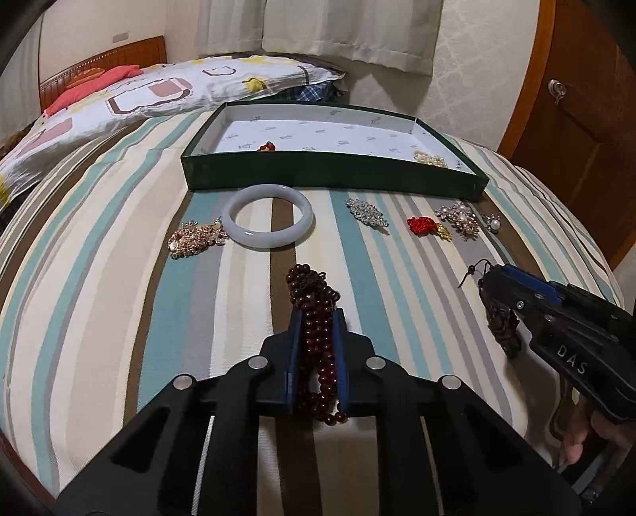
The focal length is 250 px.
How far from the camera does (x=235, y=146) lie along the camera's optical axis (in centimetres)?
26.6

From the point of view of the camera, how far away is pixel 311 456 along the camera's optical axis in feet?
0.270

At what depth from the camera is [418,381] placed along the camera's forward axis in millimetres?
68

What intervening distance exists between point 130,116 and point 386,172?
0.604 m

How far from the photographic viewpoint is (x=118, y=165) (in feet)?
0.738

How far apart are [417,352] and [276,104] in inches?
14.80

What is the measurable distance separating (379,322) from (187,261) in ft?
0.421

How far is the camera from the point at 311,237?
0.577 feet

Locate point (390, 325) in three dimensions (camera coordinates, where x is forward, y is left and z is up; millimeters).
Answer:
(135, -42, -41)

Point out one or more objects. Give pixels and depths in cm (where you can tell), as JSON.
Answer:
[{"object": "red knot charm", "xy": [425, 226], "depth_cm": 19.2}, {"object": "green tray", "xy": [330, 175], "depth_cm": 21.2}, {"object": "wooden door", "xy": [588, 91]}, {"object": "silver brooch", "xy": [366, 210], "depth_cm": 19.4}, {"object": "dark red bead bracelet", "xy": [314, 294]}, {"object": "wooden headboard", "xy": [113, 59]}]

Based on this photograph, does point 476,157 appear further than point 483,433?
Yes

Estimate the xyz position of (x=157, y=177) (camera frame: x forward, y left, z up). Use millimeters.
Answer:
(211, 172, 84)

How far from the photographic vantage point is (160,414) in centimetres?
4.9

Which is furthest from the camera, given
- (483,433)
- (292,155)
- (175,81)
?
(175,81)

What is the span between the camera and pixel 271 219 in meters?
0.183

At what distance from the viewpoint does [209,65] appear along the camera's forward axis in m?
0.710

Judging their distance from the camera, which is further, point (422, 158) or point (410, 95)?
point (410, 95)

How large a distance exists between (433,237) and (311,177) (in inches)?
4.73
